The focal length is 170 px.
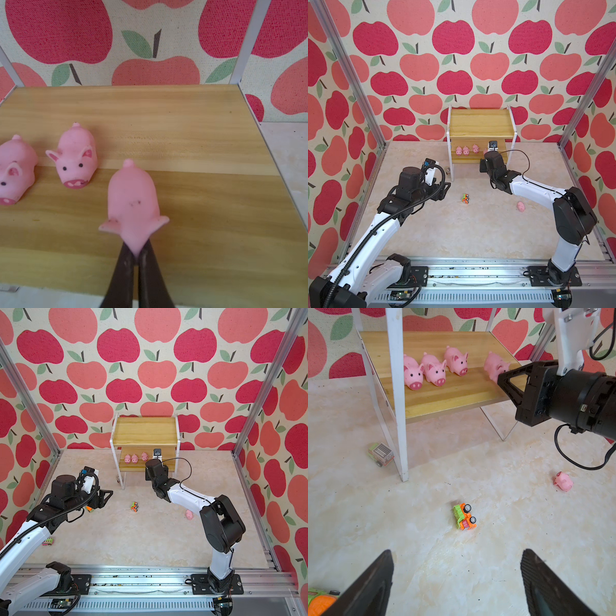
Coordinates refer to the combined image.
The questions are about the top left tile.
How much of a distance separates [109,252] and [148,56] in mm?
323

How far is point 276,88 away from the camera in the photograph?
386 mm

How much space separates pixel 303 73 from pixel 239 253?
400 millimetres

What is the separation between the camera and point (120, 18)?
0.923ft

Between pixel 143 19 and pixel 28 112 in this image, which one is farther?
pixel 143 19

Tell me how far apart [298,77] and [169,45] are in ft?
0.870

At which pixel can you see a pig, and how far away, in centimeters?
[132,199], 8.8 centimeters

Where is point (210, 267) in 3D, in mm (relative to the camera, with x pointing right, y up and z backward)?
(32, -62, -108)

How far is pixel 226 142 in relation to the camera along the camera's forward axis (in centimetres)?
16.3

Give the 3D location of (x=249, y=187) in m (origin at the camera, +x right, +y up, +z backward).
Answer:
(0.070, -0.023, -0.138)

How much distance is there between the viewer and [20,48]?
305 millimetres

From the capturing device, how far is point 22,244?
10.9 centimetres

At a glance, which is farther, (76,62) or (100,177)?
(76,62)

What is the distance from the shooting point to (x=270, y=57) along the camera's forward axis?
339 mm

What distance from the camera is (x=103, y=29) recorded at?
29.1 centimetres

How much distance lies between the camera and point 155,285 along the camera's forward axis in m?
0.064

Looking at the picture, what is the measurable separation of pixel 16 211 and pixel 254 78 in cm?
43.5

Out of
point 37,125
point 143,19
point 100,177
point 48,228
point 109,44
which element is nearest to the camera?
point 48,228
